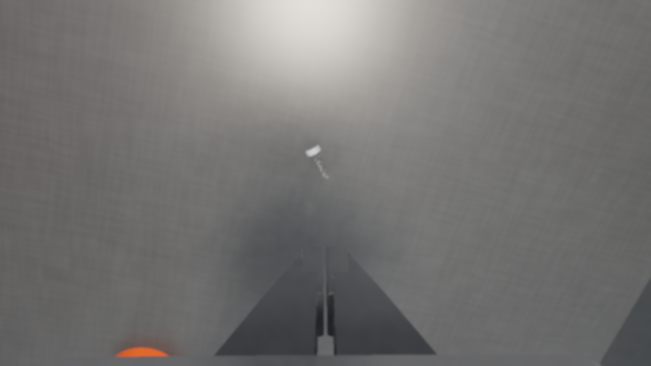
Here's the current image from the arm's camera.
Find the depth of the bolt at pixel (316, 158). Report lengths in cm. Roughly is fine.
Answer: I'd estimate 37 centimeters.
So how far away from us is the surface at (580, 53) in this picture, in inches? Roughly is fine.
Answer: The camera is 14 inches from the surface at (580, 53).
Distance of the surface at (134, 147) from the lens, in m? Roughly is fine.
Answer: It's roughly 0.36 meters from the lens.
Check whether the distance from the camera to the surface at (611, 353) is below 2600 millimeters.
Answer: Yes
